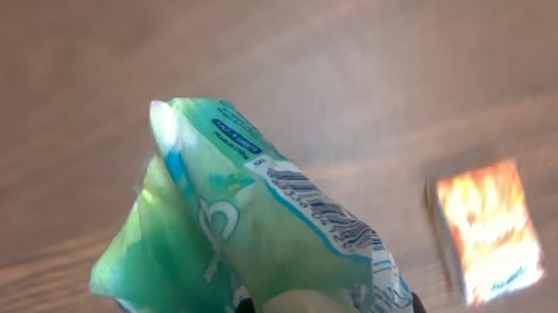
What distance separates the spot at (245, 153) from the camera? 0.096 meters.
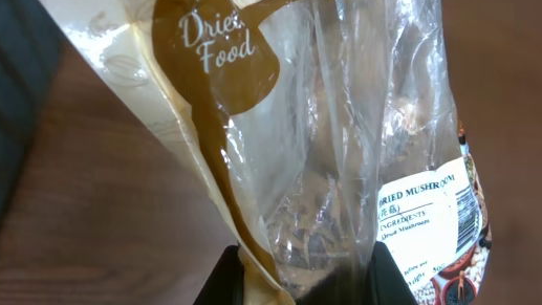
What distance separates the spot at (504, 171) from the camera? 0.596 meters.
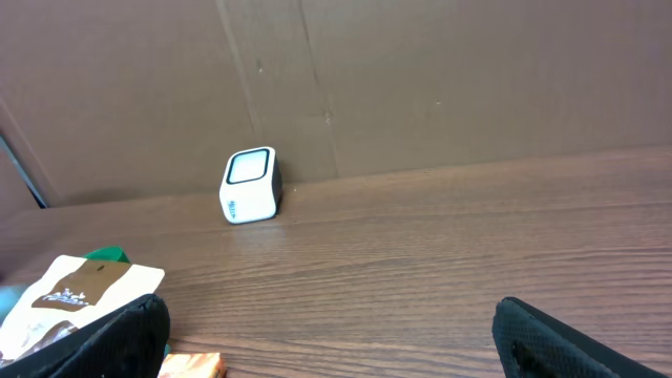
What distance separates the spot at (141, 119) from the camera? 0.715 meters.
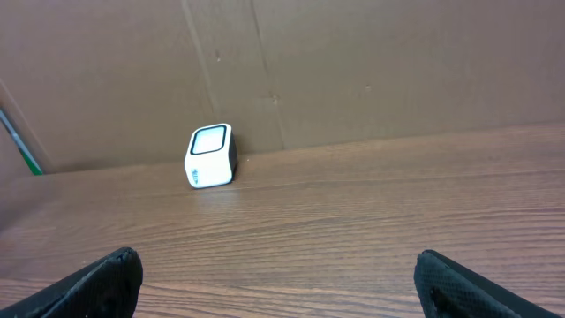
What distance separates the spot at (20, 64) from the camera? 0.734 meters.
